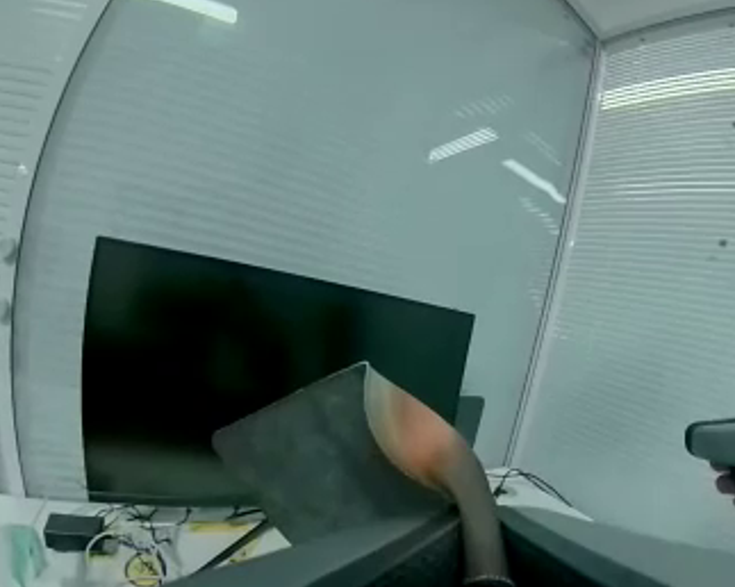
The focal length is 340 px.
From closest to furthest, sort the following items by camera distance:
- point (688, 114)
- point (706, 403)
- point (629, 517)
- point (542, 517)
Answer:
1. point (542, 517)
2. point (706, 403)
3. point (629, 517)
4. point (688, 114)

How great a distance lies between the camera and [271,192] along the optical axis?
670 millimetres

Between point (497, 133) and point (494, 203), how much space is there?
0.202 meters

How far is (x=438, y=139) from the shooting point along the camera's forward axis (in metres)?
0.799

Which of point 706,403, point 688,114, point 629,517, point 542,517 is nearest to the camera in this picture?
point 542,517

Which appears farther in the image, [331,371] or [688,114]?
[688,114]

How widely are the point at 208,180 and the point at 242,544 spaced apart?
61.6 centimetres

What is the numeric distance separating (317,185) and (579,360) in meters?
0.841

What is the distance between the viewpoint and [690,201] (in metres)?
0.641

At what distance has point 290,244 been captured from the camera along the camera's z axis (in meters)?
0.690

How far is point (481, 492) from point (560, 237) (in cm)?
111.4

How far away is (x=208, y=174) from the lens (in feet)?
2.042

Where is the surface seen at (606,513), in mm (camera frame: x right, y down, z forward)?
(612, 602, 655)

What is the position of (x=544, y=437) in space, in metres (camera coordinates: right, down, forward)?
(0.533, 0.453, 0.903)

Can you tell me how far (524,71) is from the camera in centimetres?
89.1

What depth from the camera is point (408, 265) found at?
79.5 centimetres

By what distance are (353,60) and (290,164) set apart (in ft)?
0.905

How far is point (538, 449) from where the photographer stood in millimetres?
914

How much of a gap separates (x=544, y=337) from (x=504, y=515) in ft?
3.433

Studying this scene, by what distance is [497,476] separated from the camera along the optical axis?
0.875m

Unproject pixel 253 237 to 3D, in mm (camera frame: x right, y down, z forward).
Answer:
(-211, -103, 663)

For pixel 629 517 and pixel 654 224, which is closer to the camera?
pixel 629 517

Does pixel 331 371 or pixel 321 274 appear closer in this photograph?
pixel 331 371
